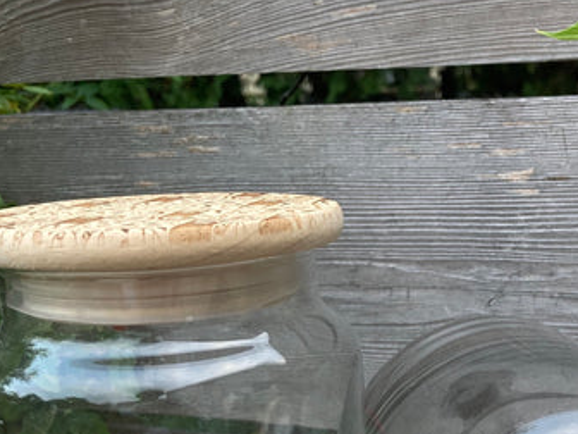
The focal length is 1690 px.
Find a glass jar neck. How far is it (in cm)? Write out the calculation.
Position in the image: (153, 293)
Edge pixels: (2, 297), (301, 283)
Size in pixels = √((301 − 2)² + (297 − 283)²) = 299 px
Real size ≈ 8.1 cm
Depth = focal length × real size ÷ size in pixels = 1690 × 8.1 ÷ 299 = 45.8 cm
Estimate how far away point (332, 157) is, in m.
0.695
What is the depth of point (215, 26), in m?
0.697
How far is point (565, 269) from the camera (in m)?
0.676
